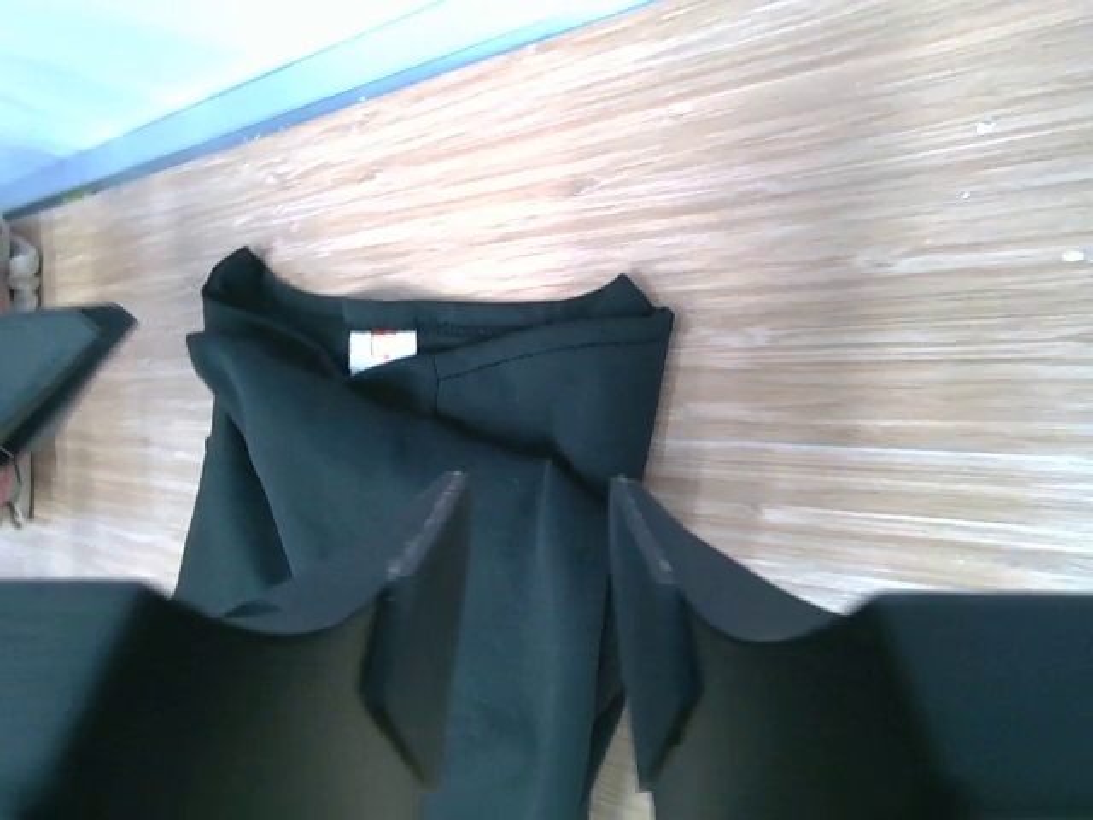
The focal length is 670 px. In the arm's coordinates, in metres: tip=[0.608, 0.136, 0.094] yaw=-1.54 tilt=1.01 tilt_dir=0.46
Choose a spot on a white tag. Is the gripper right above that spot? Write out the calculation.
White tag: pixel (379, 349)
Where the gripper would land: (662, 468)
Gap right in the image ~ -0.116 m
Gap up in the image ~ 0.042 m
Image right, in the arm's axes = (cos(yaw), sin(yaw)) = (cos(-1.54), sin(-1.54)) = (0.031, -1.000)
Image up, in the arm's axes = (-sin(yaw), cos(yaw)) = (1.000, 0.031)
Move = gap right * image right + gap up * image up = -0.116 * (0.031, -1.000) + 0.042 * (1.000, 0.031) = (0.038, 0.117) m
Target = tip + move = (0.608, 0.136) + (0.038, 0.117) = (0.646, 0.253) m
Distance to move = sqrt(0.038**2 + 0.117**2) = 0.123 m
Lined up (within 0.02 m)? 0.123 >= 0.02, so no
